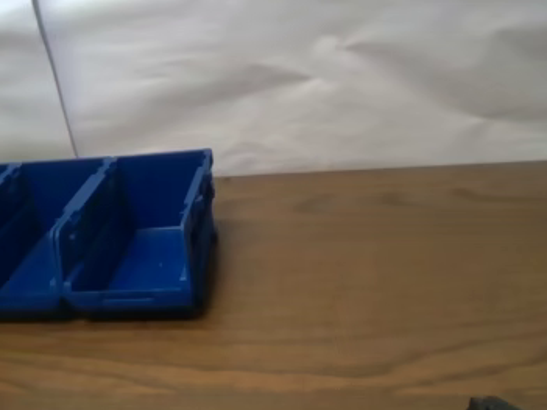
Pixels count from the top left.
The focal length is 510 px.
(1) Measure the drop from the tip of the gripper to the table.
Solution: I'd estimate 17.0 cm.
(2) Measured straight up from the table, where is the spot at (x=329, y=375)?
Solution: Its height is 0.0 cm.
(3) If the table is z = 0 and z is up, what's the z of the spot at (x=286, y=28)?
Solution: Its height is 16.5 cm.
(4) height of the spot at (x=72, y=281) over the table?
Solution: It's 4.3 cm up.
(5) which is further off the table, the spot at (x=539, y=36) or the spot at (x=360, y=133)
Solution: It's the spot at (x=539, y=36).
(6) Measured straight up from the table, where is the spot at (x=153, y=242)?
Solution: It's 0.0 cm up.
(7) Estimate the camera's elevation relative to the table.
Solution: The camera is at 24.7 cm.
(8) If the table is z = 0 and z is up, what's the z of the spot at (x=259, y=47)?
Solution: It's 14.8 cm up.
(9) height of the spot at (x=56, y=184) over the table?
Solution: It's 5.7 cm up.
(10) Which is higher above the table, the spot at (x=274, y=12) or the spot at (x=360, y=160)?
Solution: The spot at (x=274, y=12) is higher.
